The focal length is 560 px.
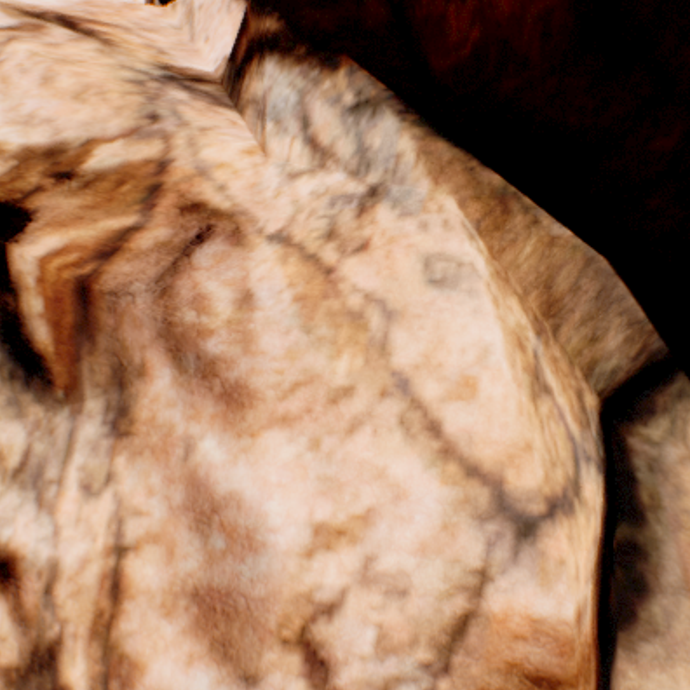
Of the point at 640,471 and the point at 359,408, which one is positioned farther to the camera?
the point at 640,471

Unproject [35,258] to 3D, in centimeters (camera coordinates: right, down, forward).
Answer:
(-192, -58, 373)

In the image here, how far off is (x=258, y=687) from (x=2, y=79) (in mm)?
4828

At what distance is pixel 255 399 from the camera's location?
3.45 meters

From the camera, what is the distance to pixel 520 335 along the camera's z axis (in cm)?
359

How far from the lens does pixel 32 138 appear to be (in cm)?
430

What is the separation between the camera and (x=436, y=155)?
3.93 metres

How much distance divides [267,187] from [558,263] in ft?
7.60

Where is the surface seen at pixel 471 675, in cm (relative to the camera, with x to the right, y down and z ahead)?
(63, 154, 288)

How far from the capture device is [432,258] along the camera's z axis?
3.60 metres

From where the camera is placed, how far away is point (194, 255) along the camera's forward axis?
390 cm

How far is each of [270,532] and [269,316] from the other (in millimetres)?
1243

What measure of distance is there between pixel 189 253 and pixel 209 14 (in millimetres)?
4003

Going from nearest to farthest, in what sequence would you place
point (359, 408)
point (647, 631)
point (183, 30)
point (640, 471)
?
point (359, 408)
point (647, 631)
point (640, 471)
point (183, 30)

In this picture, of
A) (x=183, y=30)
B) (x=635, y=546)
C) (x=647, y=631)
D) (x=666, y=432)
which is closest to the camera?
(x=647, y=631)

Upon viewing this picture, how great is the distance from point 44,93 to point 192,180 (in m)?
1.54

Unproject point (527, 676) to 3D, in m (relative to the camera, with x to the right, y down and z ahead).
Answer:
(0.86, 1.50, 2.75)

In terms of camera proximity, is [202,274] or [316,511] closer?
[316,511]

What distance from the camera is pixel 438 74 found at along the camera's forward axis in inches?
170

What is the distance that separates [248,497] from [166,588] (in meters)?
0.78

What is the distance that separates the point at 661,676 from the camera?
334 centimetres

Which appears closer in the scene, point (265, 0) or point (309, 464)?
point (309, 464)

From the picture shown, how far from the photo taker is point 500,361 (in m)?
3.23
